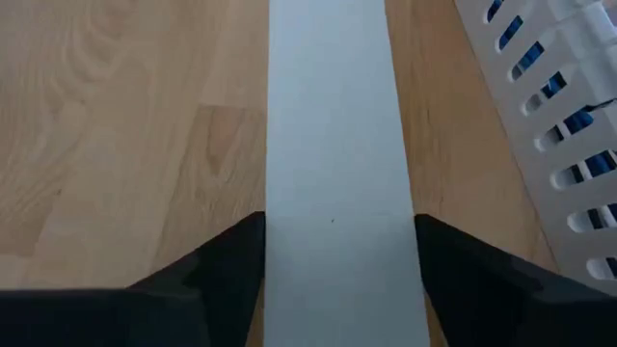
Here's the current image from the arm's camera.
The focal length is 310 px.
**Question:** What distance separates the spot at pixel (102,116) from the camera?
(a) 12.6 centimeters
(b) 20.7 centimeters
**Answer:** (a) 12.6 centimeters

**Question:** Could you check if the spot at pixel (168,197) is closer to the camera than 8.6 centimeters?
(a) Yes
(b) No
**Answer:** (b) No

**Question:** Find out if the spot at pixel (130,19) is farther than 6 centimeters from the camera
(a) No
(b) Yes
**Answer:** (b) Yes

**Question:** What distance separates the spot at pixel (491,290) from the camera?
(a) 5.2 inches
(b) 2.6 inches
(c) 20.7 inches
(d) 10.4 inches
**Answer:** (b) 2.6 inches

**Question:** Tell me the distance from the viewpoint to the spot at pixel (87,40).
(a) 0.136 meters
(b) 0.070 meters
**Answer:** (a) 0.136 meters

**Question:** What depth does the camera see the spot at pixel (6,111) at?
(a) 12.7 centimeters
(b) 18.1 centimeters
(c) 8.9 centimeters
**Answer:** (a) 12.7 centimeters

